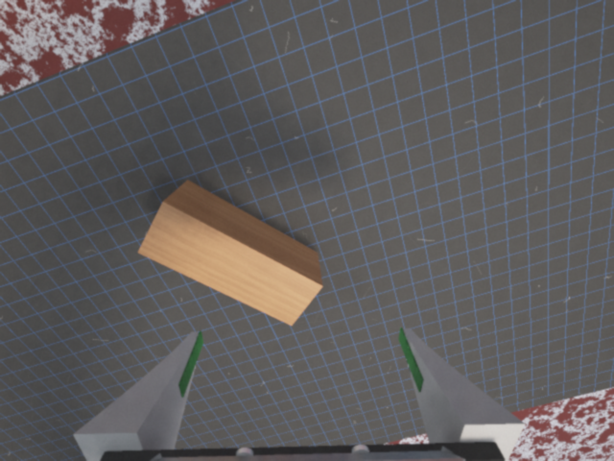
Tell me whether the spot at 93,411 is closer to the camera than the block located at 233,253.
no
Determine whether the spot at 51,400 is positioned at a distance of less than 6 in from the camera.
no
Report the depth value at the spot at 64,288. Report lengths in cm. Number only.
30.6
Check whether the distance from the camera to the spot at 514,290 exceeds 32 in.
no
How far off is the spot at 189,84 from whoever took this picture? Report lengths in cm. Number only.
23.6
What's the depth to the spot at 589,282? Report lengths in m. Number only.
0.331
